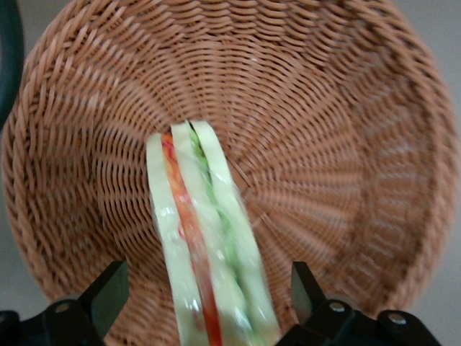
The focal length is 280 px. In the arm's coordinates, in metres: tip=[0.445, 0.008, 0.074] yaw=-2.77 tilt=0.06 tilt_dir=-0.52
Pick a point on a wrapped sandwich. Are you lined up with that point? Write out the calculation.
Wrapped sandwich: at (209, 252)
Going straight down, the gripper lands at: (211, 266)
Error right in the picture: about 0.001 m
Error up in the picture: about 0.017 m
Picture right, in the arm's axes = (cos(yaw), sin(yaw)) = (cos(-2.77), sin(-2.77)) = (-0.932, -0.363)
Picture up, in the arm's axes = (-sin(yaw), cos(yaw)) = (0.363, -0.932)
Move = error right * picture right + error up * picture up = 0.001 * (-0.932, -0.363) + 0.017 * (0.363, -0.932) = (0.005, -0.016) m
Goal = tip + move = (0.445, 0.008) + (0.005, -0.016) = (0.450, -0.008) m
Length of the move = sqrt(0.005^2 + (-0.016)^2) = 0.017 m
Lined up (within 0.02 m)? 0.017 < 0.02, so yes
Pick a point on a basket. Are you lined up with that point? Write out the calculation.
Basket: at (345, 145)
Going straight down, the gripper lands at: (211, 266)
Error right in the picture: about 0.097 m
Error up in the picture: about 0.070 m
Picture right, in the arm's axes = (cos(yaw), sin(yaw)) = (cos(-2.77), sin(-2.77)) = (-0.932, -0.363)
Picture up, in the arm's axes = (-sin(yaw), cos(yaw)) = (0.363, -0.932)
Move = error right * picture right + error up * picture up = 0.097 * (-0.932, -0.363) + 0.070 * (0.363, -0.932) = (-0.065, -0.100) m
Goal = tip + move = (0.445, 0.008) + (-0.065, -0.100) = (0.380, -0.092) m
Length of the move = sqrt((-0.065)^2 + (-0.100)^2) = 0.119 m
Lined up (within 0.02 m)? 0.119 >= 0.02, so no
